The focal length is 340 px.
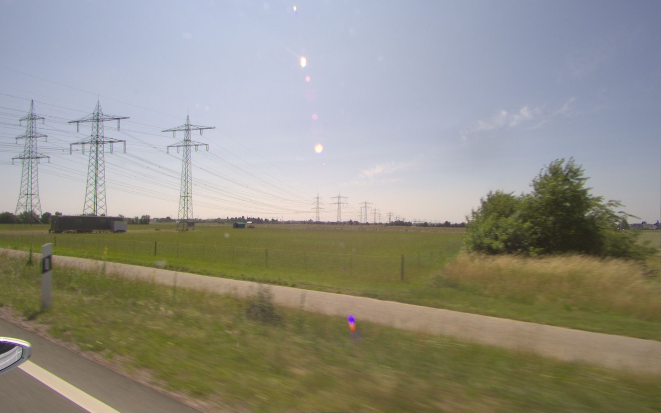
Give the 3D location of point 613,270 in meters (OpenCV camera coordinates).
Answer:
(12.22, 2.40, 14.64)

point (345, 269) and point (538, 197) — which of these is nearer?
point (345, 269)

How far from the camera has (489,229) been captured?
2107cm

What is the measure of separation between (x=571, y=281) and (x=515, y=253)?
5.30 metres

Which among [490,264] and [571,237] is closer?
[490,264]

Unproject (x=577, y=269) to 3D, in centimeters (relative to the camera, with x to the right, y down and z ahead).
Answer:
(1044, 232, 1432)

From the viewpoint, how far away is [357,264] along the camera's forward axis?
20373 millimetres

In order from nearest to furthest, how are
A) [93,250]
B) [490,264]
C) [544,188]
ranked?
[490,264] < [544,188] < [93,250]

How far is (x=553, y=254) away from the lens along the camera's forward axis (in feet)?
65.9

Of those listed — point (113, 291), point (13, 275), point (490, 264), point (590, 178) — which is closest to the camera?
point (113, 291)

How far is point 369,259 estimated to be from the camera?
23.2m

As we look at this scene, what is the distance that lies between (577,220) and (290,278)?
17.8 meters

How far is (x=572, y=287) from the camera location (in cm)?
1310

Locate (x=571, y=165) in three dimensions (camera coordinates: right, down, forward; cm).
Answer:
(1475, -282, 2074)

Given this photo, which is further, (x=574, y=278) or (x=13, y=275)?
(x=574, y=278)

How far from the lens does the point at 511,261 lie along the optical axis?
52.7ft

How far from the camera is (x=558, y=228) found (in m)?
22.3

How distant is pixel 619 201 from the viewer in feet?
81.6

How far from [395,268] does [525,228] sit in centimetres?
780

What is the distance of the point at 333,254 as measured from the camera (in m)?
25.5

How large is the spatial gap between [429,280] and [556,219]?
11.5 m

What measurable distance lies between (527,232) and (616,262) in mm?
6122

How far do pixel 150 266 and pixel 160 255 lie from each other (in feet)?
14.9
